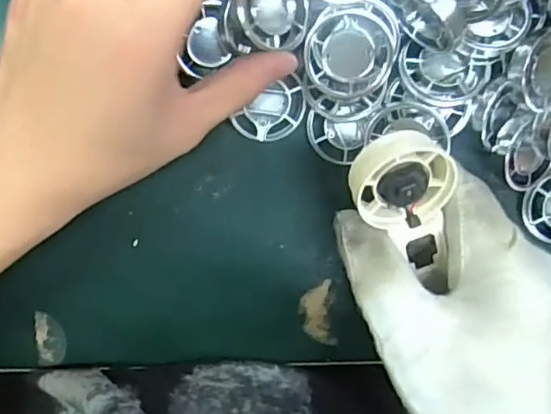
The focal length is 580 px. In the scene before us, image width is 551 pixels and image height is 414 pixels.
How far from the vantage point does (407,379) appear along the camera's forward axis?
236 mm

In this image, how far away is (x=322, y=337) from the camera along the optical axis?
12.65 inches

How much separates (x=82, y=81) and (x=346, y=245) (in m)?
0.123

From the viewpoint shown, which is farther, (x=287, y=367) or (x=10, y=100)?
(x=287, y=367)

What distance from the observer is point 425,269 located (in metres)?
0.258

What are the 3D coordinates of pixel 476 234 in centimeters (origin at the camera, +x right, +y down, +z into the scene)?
(7.6, 1.0, 23.0)

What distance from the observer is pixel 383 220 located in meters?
0.237

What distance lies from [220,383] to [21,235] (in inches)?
5.20

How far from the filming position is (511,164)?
287 mm

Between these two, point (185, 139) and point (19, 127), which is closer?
point (19, 127)

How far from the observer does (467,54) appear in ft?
0.883

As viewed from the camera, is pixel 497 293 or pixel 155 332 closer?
pixel 497 293

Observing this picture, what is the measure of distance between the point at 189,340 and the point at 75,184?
0.136 metres

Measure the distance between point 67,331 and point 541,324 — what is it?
230 mm

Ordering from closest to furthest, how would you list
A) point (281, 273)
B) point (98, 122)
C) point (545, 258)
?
1. point (98, 122)
2. point (545, 258)
3. point (281, 273)

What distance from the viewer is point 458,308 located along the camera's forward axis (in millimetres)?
228

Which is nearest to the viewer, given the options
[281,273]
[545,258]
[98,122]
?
[98,122]

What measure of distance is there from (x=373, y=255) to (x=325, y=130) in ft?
0.259

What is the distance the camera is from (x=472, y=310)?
22.6 centimetres

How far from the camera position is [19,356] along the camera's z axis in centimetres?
31.4

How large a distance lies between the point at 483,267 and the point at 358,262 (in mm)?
46

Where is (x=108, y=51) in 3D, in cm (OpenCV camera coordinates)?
(-5.9, -5.5, 19.9)

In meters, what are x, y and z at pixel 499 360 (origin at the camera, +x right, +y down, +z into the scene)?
(0.082, 0.056, 0.226)
